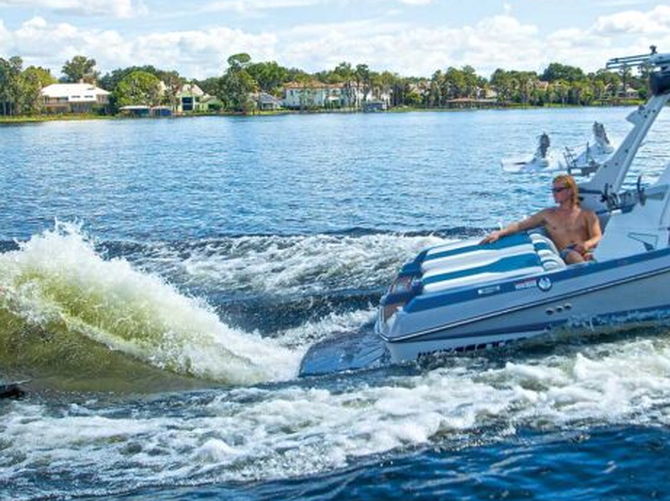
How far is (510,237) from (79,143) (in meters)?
68.9

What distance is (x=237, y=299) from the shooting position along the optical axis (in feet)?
44.6

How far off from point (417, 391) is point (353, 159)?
39.4 m

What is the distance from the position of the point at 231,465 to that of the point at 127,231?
54.1 ft

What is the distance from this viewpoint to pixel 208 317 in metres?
11.9

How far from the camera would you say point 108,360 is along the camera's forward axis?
10078 mm

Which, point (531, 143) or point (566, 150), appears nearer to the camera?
point (566, 150)

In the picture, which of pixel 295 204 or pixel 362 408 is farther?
pixel 295 204

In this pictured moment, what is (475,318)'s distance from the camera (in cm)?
920

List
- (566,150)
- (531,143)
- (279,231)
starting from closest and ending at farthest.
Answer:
(566,150)
(279,231)
(531,143)

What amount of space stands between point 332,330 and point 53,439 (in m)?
4.29

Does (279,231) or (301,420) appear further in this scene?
(279,231)

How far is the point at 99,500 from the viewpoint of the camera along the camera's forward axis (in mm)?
6632

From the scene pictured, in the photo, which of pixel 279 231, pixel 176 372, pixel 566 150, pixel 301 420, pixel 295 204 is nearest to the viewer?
pixel 301 420

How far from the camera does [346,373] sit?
9166 mm

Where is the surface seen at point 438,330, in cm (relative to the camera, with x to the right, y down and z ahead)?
(105, 80, 923)

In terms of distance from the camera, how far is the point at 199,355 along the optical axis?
33.3ft

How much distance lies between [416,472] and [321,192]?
80.2 ft

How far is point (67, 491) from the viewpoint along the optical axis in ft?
22.4

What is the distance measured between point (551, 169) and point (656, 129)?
5428 centimetres

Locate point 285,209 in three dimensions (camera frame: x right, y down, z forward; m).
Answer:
(-1.35, -1.18, 26.32)

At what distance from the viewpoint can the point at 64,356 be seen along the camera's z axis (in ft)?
33.6

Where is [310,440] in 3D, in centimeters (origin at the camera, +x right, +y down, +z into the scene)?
(-17, 148, 738)
